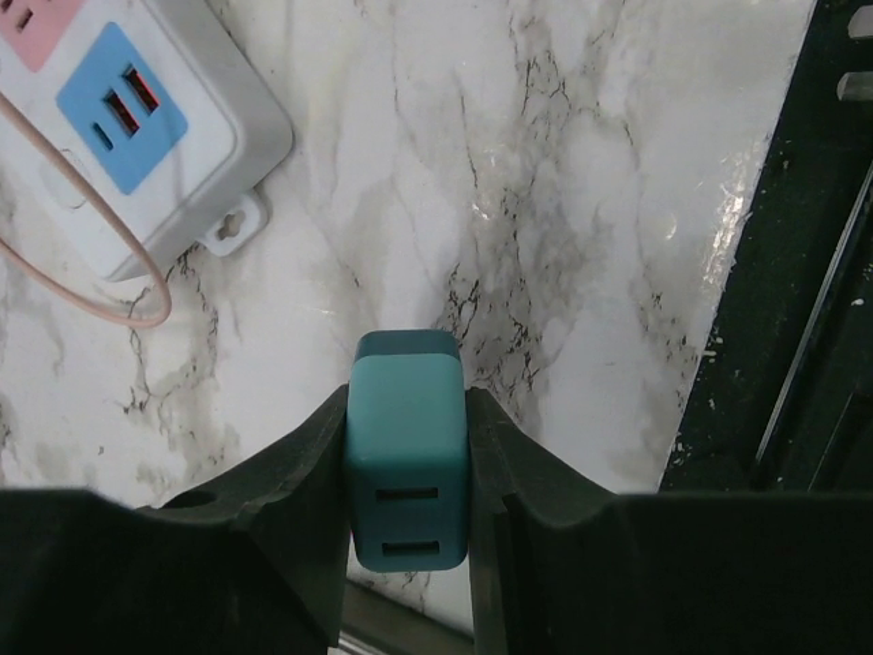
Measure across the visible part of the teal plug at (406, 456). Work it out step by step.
Actual size ~ 5.6 cm
Edge pixels: (406, 332), (406, 569)
Size in the image = 569 - 332 = 237 px
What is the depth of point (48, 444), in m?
0.26
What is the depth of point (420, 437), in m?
0.11
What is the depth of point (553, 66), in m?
0.14
